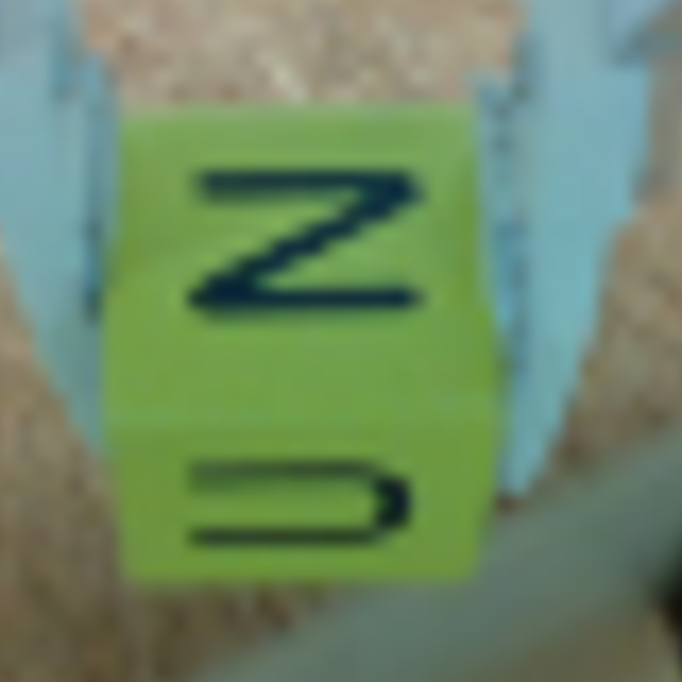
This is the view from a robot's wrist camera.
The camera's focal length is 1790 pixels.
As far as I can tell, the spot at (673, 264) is 22.9 centimetres from the camera.
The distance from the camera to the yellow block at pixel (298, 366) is 16.4 centimetres.
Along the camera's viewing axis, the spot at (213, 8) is 24.5 centimetres out.
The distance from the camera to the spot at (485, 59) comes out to 24.4 centimetres.
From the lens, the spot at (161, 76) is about 23.9 centimetres away.
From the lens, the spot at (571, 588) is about 25.2 centimetres away.
